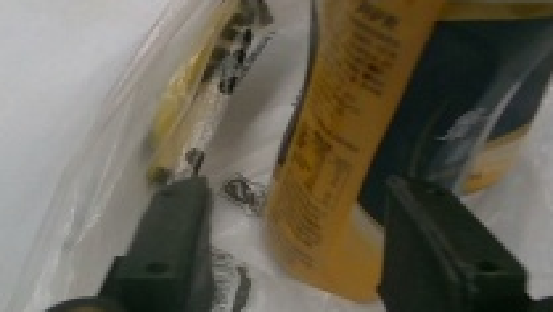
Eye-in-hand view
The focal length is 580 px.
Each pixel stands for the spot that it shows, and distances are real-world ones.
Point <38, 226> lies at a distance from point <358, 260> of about 0.11 metres.
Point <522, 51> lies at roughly 0.12 metres from the camera.
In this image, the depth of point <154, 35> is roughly 0.26 metres.
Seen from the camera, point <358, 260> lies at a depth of 0.17 metres.
